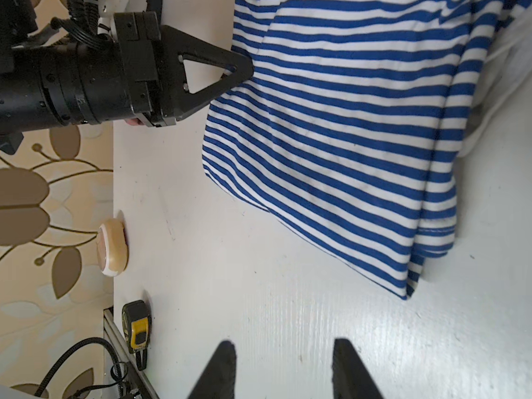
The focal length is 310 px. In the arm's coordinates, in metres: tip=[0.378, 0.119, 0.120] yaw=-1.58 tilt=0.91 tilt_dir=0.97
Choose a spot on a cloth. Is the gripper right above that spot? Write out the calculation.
Cloth: pixel (332, 142)
Spot straight below the gripper: (428, 283)
Gap right in the picture: about -0.056 m
Gap up in the picture: about 0.075 m
Picture right, in the arm's axes = (cos(yaw), sin(yaw)) = (cos(-1.58), sin(-1.58)) = (-0.009, -1.000)
Picture up, in the arm's axes = (-sin(yaw), cos(yaw)) = (1.000, -0.009)
Move = gap right * picture right + gap up * picture up = -0.056 * (-0.009, -1.000) + 0.075 * (1.000, -0.009) = (0.076, 0.055) m
Goal = tip + move = (0.378, 0.119) + (0.076, 0.055) = (0.454, 0.174) m
Length of the move = sqrt(0.076^2 + 0.055^2) = 0.094 m
Lined up (within 0.02 m)? 0.094 >= 0.02, so no
